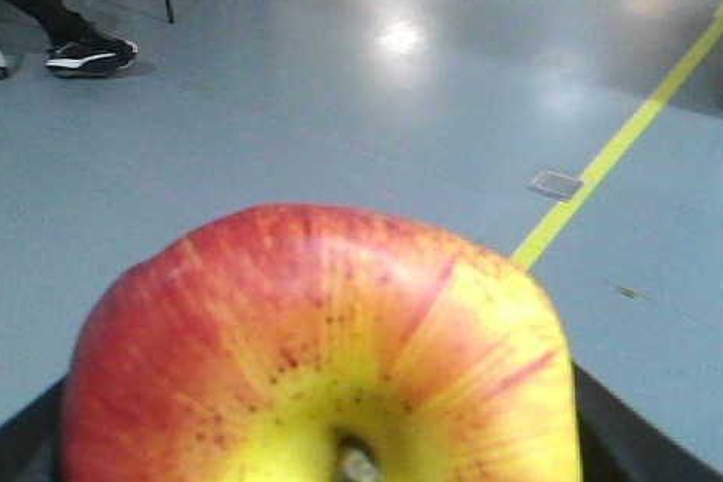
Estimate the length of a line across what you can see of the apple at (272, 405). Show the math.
Real size ≈ 6.3 cm
Edge pixels: (63, 405), (574, 405)
Size in pixels = 574 − 63 = 511 px
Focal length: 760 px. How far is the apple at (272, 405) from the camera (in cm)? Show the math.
Distance from the camera = focal length × real size ÷ size in pixels = 760 × 6.3 ÷ 511 = 9.4 cm
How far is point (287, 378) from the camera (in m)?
0.093
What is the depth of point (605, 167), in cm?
219.5
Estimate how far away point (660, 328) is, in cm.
166.7
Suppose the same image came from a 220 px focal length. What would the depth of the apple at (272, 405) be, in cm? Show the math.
Distance from the camera = focal length × real size ÷ size in pixels = 220 × 6.3 ÷ 511 = 2.7 cm
